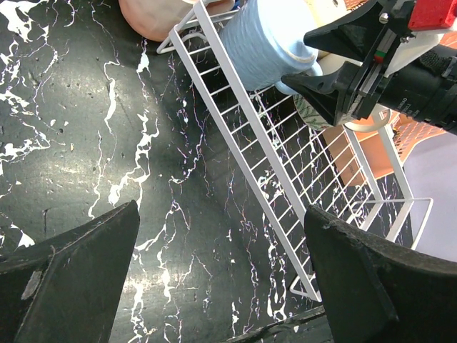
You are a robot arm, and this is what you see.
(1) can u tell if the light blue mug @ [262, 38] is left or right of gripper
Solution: right
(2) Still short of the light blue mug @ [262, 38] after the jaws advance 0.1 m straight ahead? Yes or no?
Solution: yes
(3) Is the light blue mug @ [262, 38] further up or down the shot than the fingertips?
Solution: up
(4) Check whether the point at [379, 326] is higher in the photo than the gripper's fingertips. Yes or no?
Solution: no
